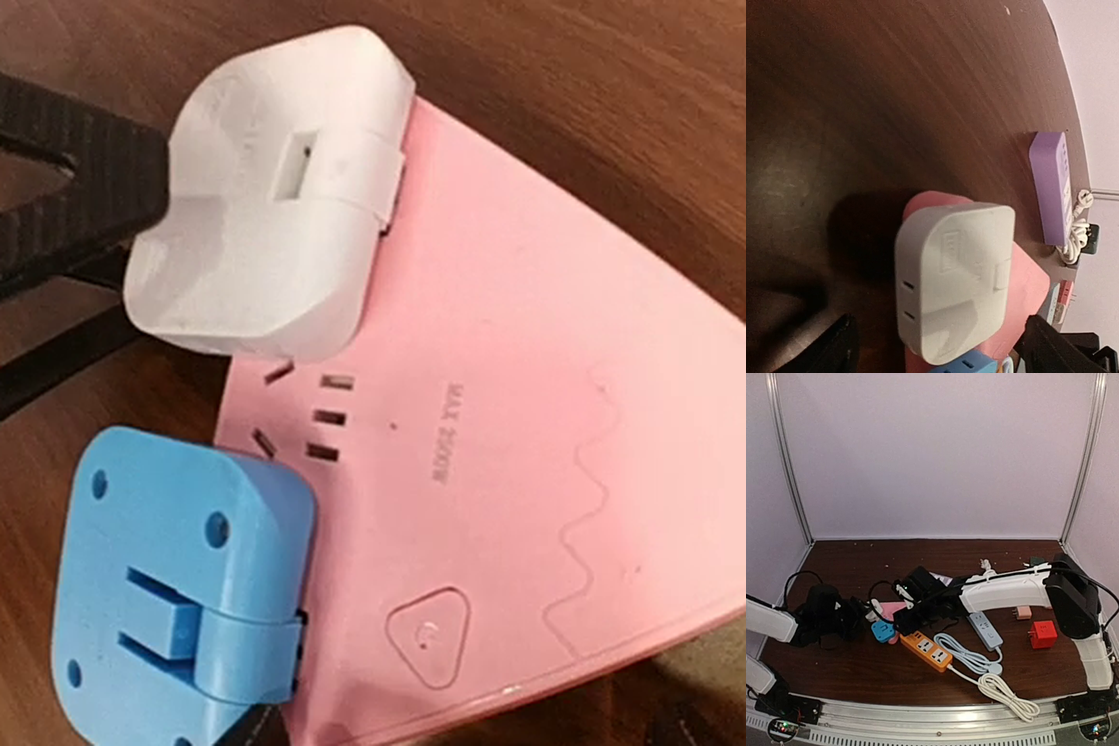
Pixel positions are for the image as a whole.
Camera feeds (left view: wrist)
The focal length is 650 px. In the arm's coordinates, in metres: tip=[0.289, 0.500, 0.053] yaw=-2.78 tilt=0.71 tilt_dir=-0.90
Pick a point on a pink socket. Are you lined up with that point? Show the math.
Pink socket: at (603, 493)
Going straight down, the gripper lands at: (467, 741)
Error right in the image: about 0.023 m
Error up in the image: about 0.038 m
Image right, in the arm's axes = (cos(yaw), sin(yaw)) = (cos(-2.78), sin(-2.78)) = (-0.935, -0.354)
Image up, in the arm's axes = (-sin(yaw), cos(yaw)) = (0.354, -0.935)
Move = error right * image right + error up * image up = 0.023 * (-0.935, -0.354) + 0.038 * (0.354, -0.935) = (-0.008, -0.044) m
New position = tip + move = (0.289, 0.500) + (-0.008, -0.044) = (0.281, 0.456) m
Distance to move = sqrt((-0.008)^2 + (-0.044)^2) = 0.045 m
Lined up (within 0.02 m)? 0.045 >= 0.02, so no
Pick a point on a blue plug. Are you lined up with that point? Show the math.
Blue plug: at (180, 608)
Going straight down, the gripper lands at: (467, 741)
Error right in the image: about -0.043 m
Error up in the image: about 0.021 m
Image right, in the arm's axes = (cos(yaw), sin(yaw)) = (cos(-2.78), sin(-2.78)) = (-0.935, -0.354)
Image up, in the arm's axes = (-sin(yaw), cos(yaw)) = (0.354, -0.935)
Move = error right * image right + error up * image up = -0.043 * (-0.935, -0.354) + 0.021 * (0.354, -0.935) = (0.048, -0.004) m
New position = tip + move = (0.289, 0.500) + (0.048, -0.004) = (0.337, 0.496) m
Distance to move = sqrt(0.048^2 + (-0.004)^2) = 0.048 m
Lined up (within 0.02 m)? 0.048 >= 0.02, so no
